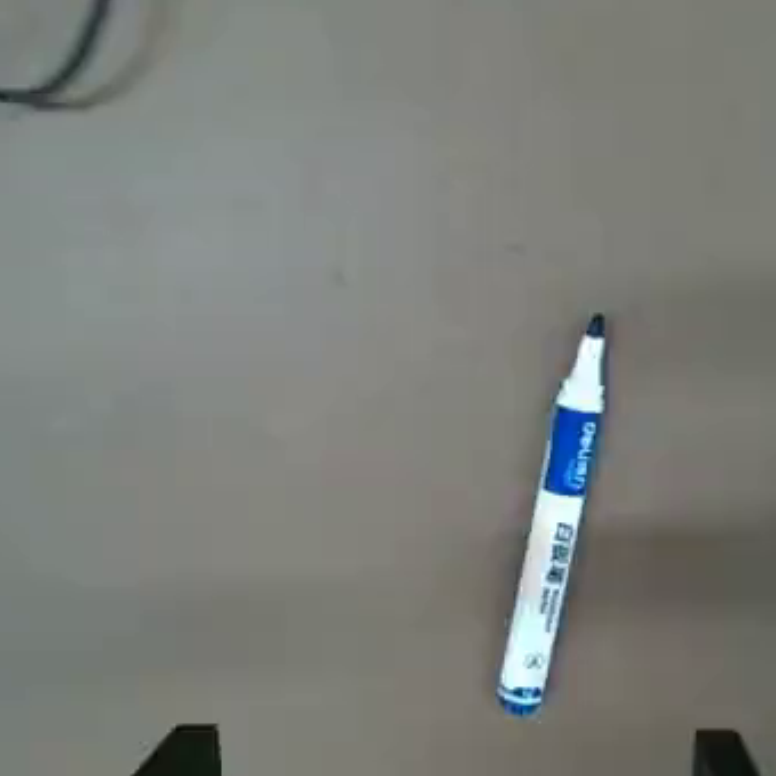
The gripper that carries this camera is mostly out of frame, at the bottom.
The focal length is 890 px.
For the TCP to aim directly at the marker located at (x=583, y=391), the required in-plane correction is 3 cm right and 6 cm up.
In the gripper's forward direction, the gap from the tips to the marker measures 13 cm.
